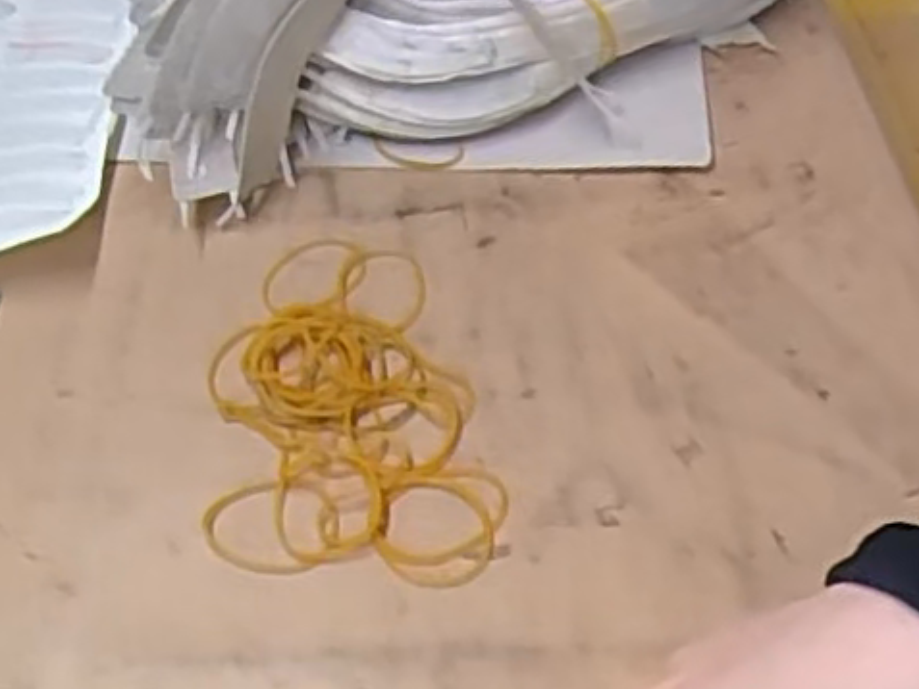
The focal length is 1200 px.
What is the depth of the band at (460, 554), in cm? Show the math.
Edges: (372, 539), (500, 539)
Physical size ≈ 4.4 cm
Size in pixels = 500 - 372 = 128 px
Distance from the camera = focal length · physical size / size in pixels = 1200 · 4.4 / 128 = 41.2 cm
